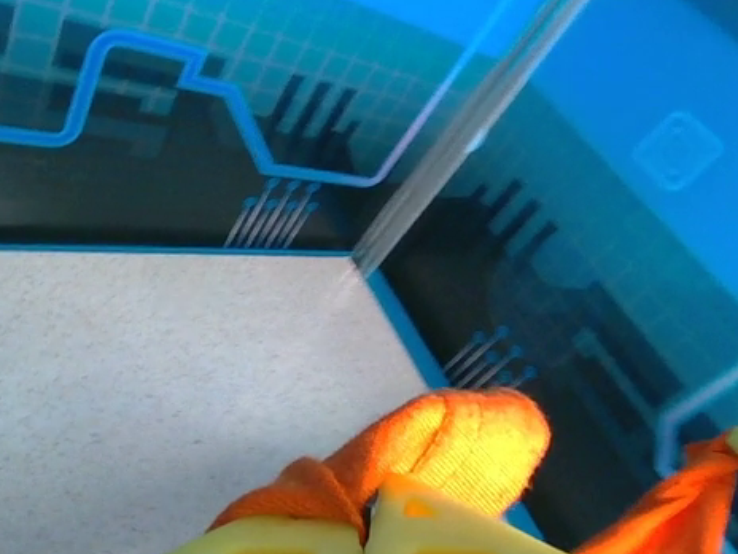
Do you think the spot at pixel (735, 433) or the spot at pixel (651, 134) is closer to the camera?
The spot at pixel (735, 433).
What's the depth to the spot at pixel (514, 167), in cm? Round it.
92 centimetres.
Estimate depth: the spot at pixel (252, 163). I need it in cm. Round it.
83 centimetres.
